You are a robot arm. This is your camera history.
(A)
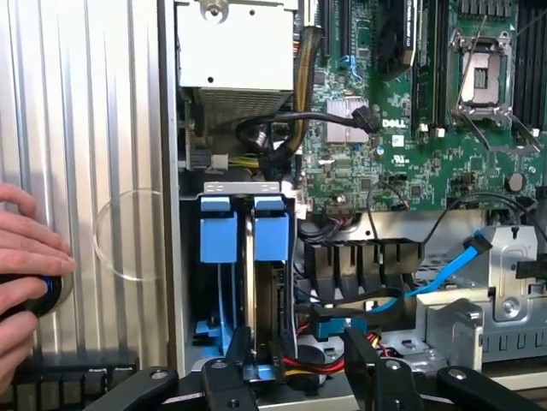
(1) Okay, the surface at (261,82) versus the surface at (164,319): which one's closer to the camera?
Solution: the surface at (261,82)
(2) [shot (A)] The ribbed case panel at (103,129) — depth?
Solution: 0.332 m
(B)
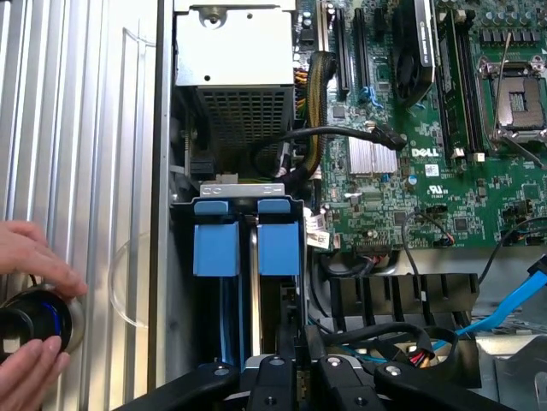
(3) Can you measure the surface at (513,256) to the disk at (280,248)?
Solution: 0.280 m
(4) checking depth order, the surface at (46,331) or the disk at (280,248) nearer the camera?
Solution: the disk at (280,248)
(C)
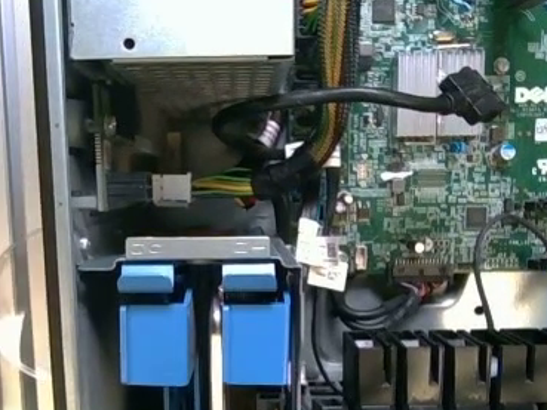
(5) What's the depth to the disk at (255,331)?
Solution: 0.180 m
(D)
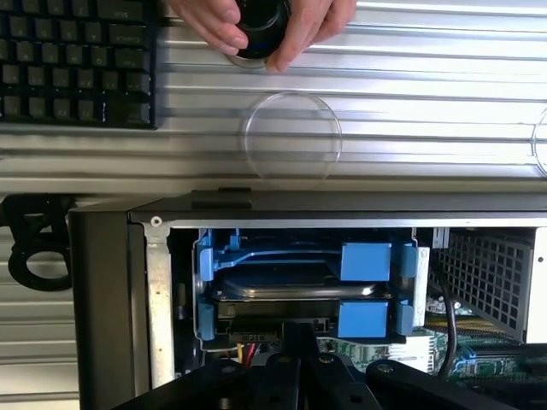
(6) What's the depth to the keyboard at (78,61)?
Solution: 0.274 m
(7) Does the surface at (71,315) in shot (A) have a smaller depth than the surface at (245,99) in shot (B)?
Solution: no
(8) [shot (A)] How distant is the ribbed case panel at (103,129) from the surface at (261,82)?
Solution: 0.219 m
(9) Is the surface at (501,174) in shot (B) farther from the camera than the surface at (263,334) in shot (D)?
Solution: yes
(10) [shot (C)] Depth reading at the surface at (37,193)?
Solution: 0.333 m
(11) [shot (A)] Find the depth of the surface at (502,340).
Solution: 0.300 m
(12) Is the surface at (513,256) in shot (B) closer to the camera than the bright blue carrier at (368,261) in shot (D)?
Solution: no
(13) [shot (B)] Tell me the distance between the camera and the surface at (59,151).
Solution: 0.344 m
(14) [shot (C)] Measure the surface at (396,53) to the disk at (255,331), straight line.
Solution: 0.190 m
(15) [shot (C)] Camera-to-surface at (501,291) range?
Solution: 0.339 m
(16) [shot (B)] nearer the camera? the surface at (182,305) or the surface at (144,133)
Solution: the surface at (182,305)
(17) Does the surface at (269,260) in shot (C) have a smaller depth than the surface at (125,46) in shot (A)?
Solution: yes
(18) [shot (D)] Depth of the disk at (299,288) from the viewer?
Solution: 0.185 m
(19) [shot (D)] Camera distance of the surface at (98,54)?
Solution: 0.274 m
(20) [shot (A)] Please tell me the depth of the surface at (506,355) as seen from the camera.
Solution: 0.302 m
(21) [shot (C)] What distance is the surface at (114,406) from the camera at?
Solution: 0.224 m
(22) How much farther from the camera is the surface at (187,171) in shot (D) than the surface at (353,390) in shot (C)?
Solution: 0.074 m
